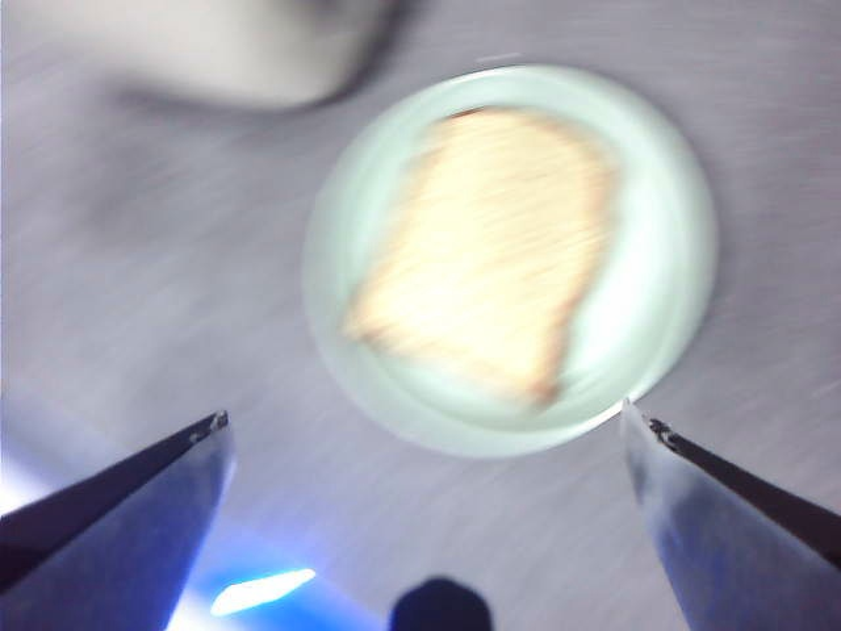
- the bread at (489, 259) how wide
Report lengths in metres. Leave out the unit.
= 0.110
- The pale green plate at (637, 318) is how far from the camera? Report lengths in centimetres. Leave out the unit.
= 29.1
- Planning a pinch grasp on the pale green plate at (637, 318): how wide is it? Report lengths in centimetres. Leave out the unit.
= 22.7
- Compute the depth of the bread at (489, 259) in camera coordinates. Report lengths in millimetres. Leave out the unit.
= 304
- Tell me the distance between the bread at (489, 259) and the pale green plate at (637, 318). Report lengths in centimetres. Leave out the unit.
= 7.9
